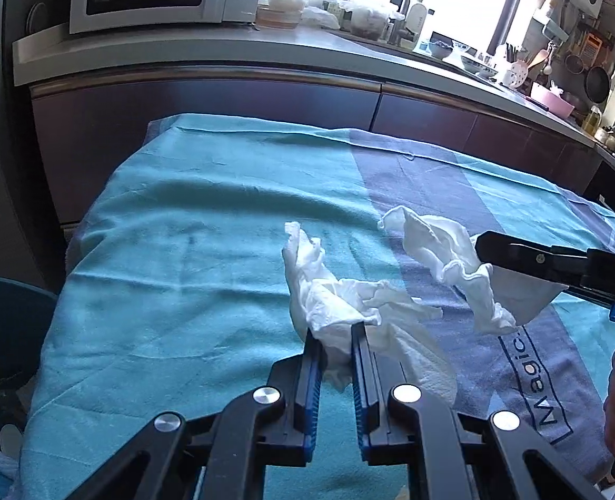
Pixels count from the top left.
Estimate, in the real 3D scene, the distance from point (483,69) to point (278,266). (Unit: inches)
About 57 in.
Estimate, in the real 3D scene, the distance from point (535,296) to point (328,23). (Unit: inches)
About 43 in.
Estimate, in the real 3D scene, the distance from point (174,109) to point (288,174). (Unit: inches)
About 14 in.
Less than 9 in from the camera: is that where point (288,174) is? Reply YES or NO.
NO.
is point (278,266) further away than 13 in from cam
Reply YES or NO.
NO.
is the camera less than 9 in away from point (132,142)
Reply YES or NO.
NO.
Compute the depth of point (174,109) in camera coordinates. (Unit: inches)
About 20 in.
What is the distance between the camera and point (328,23)? (Unit: inches)
About 36 in.
